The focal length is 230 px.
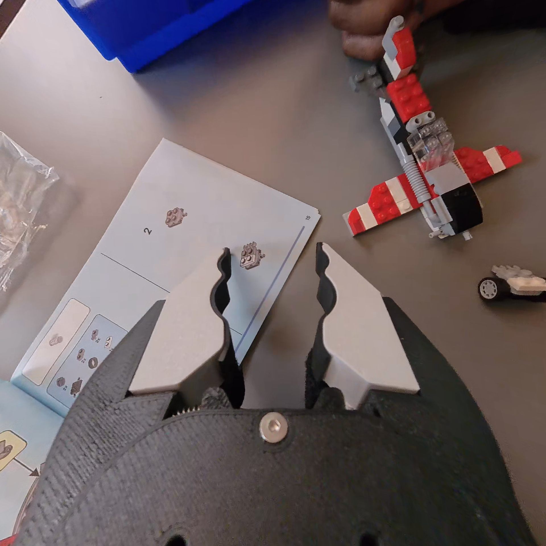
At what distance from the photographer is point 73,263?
15.9cm

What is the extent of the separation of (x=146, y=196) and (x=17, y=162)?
0.100 metres

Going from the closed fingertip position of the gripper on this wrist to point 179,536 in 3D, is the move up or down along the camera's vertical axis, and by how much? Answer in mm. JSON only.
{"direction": "down", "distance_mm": 60}

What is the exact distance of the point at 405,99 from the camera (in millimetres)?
130

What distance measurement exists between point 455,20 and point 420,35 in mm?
21

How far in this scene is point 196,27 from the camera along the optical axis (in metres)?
0.170

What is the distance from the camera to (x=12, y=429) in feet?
0.384

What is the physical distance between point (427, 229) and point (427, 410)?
12.7cm

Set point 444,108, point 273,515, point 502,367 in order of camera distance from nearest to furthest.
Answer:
point 273,515 → point 502,367 → point 444,108

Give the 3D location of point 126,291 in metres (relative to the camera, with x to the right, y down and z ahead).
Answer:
(-0.098, 0.012, 0.153)

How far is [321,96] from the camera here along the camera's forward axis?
0.544 feet

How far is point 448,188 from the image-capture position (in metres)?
0.129

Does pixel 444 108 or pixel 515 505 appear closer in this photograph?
pixel 515 505

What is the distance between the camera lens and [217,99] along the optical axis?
170mm

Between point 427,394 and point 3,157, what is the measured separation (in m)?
0.287

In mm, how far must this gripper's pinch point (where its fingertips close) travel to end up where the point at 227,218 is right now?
38

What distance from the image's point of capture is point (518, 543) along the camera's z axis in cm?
3.9

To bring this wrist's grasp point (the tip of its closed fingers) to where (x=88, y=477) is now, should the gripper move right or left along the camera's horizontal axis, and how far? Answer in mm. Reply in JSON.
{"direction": "left", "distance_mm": 37}

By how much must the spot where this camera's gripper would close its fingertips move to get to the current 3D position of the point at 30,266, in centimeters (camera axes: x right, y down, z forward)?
(-17.0, 1.2, 0.8)

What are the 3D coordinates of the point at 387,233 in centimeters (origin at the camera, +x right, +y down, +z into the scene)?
(7.5, -2.6, 15.0)

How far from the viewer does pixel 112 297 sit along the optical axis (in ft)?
0.502

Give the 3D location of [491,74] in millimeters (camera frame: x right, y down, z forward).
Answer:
(153, -139, 161)

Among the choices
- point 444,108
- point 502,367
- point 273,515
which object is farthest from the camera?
point 444,108

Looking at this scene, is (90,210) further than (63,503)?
Yes

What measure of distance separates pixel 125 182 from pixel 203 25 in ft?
0.431

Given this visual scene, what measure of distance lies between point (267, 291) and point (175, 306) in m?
0.070
